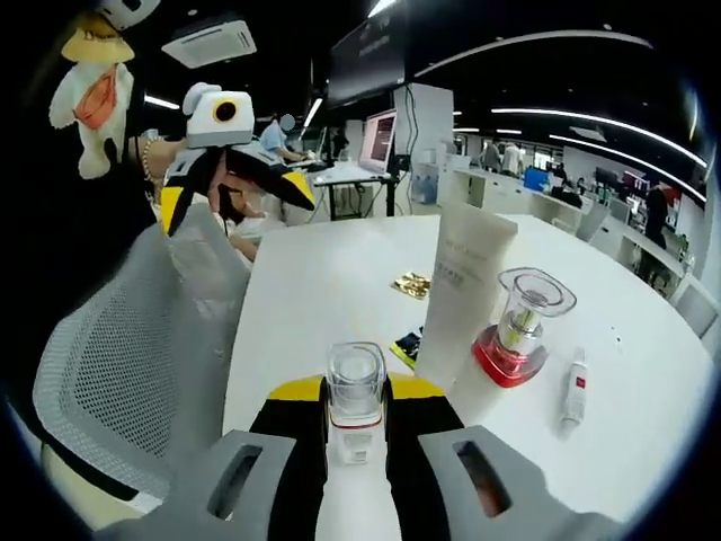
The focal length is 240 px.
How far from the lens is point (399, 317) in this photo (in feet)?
1.089

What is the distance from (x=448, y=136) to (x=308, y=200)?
16.742 feet

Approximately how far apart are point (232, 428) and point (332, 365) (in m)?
0.169

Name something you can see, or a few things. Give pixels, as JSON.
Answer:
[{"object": "mesh chair", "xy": [124, 360]}, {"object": "small white stick", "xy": [576, 389]}, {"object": "clear cap", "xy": [355, 380]}]

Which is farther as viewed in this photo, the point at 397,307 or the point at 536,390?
the point at 397,307

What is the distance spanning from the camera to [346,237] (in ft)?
2.020

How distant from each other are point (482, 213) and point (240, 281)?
416 millimetres

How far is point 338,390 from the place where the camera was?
3.87 inches

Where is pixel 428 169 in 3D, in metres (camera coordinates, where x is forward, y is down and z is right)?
(4.006, -1.880, 1.324)

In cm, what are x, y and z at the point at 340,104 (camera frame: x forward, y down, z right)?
(83.8, -71.3, -7.0)

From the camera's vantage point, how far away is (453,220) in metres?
0.139

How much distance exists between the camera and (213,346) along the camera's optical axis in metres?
0.277

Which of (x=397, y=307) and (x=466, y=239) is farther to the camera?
(x=397, y=307)

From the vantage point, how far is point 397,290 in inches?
15.45

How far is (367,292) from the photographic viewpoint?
15.28 inches

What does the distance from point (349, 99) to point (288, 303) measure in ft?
2.737

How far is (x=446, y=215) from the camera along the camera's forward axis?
0.144m

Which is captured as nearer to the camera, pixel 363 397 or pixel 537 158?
pixel 363 397
